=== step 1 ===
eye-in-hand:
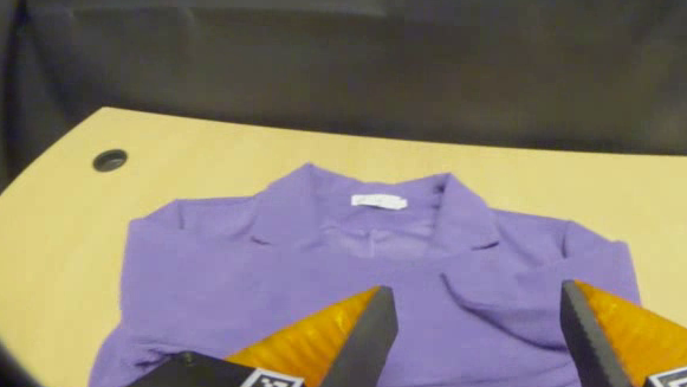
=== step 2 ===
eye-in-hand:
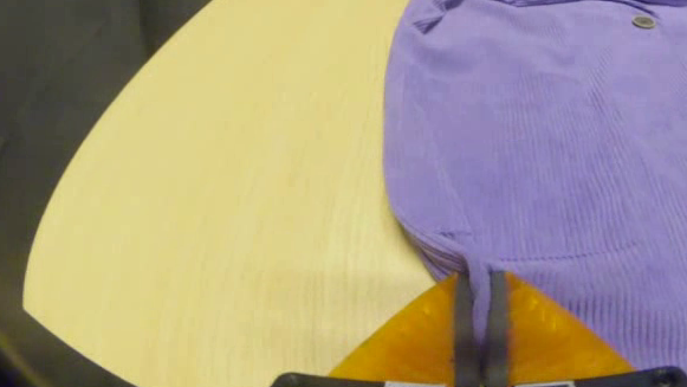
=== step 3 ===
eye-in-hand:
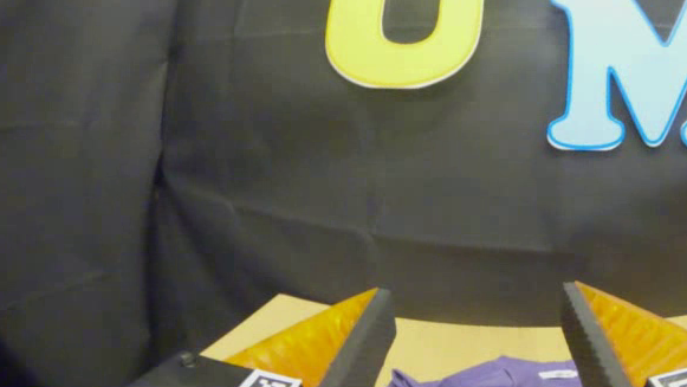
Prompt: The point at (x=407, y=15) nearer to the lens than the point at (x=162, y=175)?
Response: yes

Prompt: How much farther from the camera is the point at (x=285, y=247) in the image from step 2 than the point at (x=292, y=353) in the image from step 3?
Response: 11.5 centimetres

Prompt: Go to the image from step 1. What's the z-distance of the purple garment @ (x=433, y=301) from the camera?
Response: 29.2 centimetres

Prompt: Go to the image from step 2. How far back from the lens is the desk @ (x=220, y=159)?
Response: 29.3 centimetres

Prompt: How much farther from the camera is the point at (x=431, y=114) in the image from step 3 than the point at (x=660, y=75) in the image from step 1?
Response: 29.9 centimetres

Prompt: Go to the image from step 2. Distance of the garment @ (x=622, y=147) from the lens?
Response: 18.2 centimetres

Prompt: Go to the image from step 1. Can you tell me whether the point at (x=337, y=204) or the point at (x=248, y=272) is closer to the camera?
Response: the point at (x=248, y=272)

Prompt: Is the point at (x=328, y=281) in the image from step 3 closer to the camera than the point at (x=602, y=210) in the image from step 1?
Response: no

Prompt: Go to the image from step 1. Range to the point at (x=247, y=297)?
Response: 31.0 centimetres

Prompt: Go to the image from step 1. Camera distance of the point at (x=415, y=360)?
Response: 24.5 centimetres

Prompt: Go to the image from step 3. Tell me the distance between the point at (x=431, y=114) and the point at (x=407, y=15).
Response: 23.1 centimetres

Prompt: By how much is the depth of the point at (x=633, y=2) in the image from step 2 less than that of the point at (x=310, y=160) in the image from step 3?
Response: 52.5 centimetres

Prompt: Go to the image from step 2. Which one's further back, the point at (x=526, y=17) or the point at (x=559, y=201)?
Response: the point at (x=526, y=17)

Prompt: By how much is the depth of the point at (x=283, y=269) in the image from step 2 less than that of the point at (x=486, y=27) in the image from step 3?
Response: 35.6 centimetres

